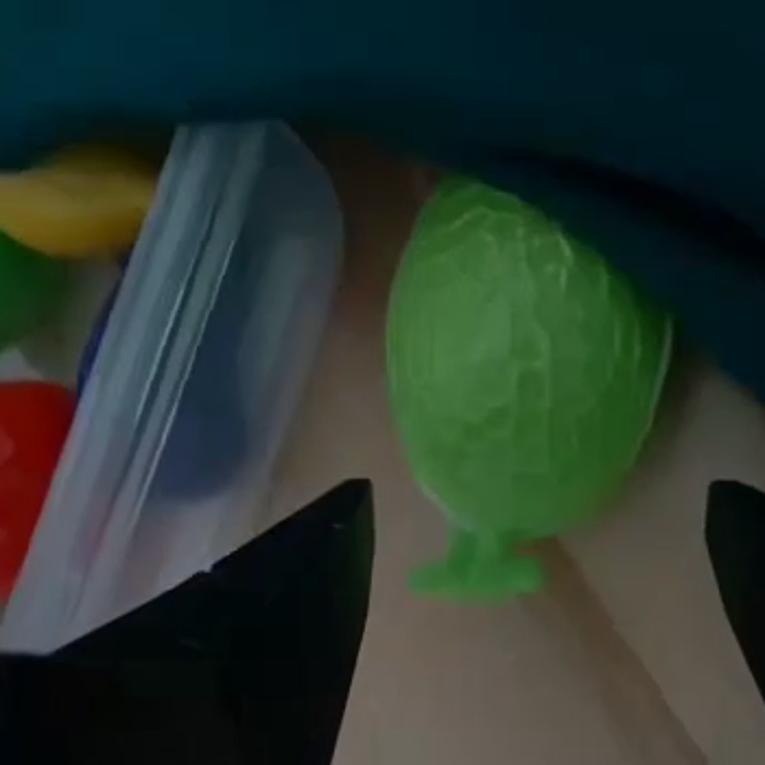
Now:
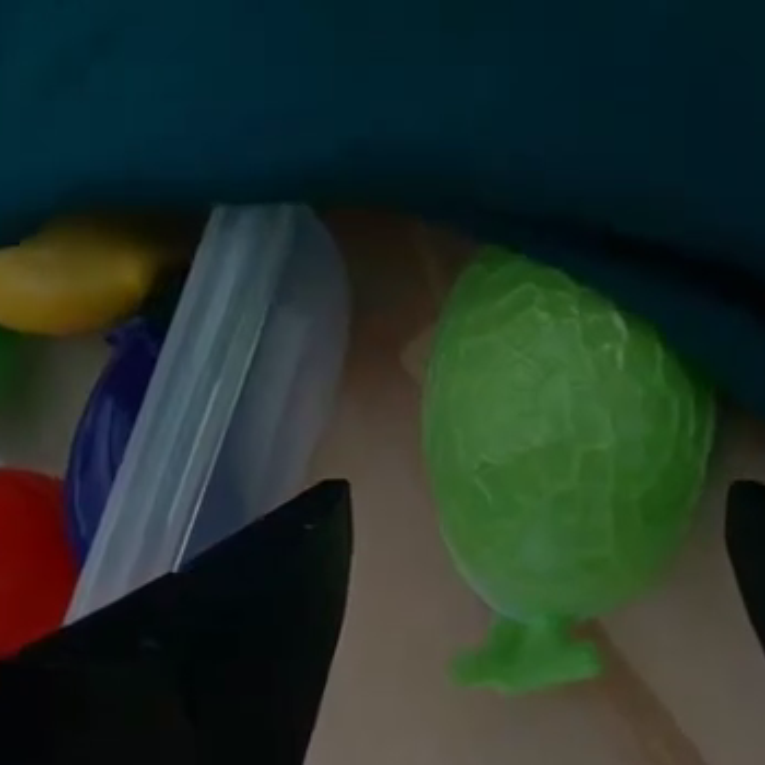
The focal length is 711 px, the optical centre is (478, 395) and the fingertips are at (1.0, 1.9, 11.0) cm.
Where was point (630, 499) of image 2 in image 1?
[568, 417]
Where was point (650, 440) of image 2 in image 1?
[589, 360]
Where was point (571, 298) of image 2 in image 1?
[519, 221]
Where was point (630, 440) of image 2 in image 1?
[568, 359]
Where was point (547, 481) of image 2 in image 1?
[486, 398]
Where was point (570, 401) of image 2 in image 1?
[510, 320]
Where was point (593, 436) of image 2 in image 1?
[531, 354]
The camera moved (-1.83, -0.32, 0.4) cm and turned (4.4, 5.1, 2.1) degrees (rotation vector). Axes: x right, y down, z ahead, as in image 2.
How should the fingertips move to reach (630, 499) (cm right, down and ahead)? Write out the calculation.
Match in image 1: (568, 417)
Lens distortion: small
Corrected for the turn = (568, 417) rotated by (-4.4, -5.1, -2.1) degrees = (506, 469)
Parallax in x = 506 - 630 = -124 px
Pixels from centre = 506 - 478 = 28 px
Depth = (focal length * move right - pixels from centre * move ahead) / parallax = (711 * (-1.83) - 28 * 0.4) / (-124) = (-1301.13 - 11.2) / (-124) = -1312.33 / (-124) = 10.6 cm
Right of the camera = (x - centre x) * depth / focal length = (630 - 478) * 10.6 / 711 = 2.3 cm
Down from the camera = (y - centre y) * depth / focal length = (499 - 395) * 10.6 / 711 = 1.6 cm
Offset = (right, down, depth) - fingertips = (2.3, 1.6, 10.6) - (1.0, 1.9, 11.0) = (1.3, -0.3, -0.4) cm
Between the fingers? yes
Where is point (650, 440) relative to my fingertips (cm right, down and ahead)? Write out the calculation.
Match in image 1: (589, 360)
Lens distortion: small
Corrected for the turn = (589, 360) rotated by (-4.4, -5.1, -2.1) degrees = (524, 412)
Parallax in x = 524 - 650 = -126 px
Pixels from centre = 524 - 478 = 46 px
Depth = (focal length * move right - pixels from centre * move ahead) / parallax = (711 * (-1.83) - 46 * 0.4) / (-126) = (-1301.13 - 18.4) / (-126) = -1319.53 / (-126) = 10.5 cm
Right of the camera = (x - centre x) * depth / focal length = (650 - 478) * 10.5 / 711 = 2.5 cm
Down from the camera = (y - centre y) * depth / focal length = (440 - 395) * 10.5 / 711 = 0.7 cm
Offset = (right, down, depth) - fingertips = (2.5, 0.7, 10.5) - (1.0, 1.9, 11.0) = (1.5, -1.2, -0.5) cm
Between the fingers? maybe
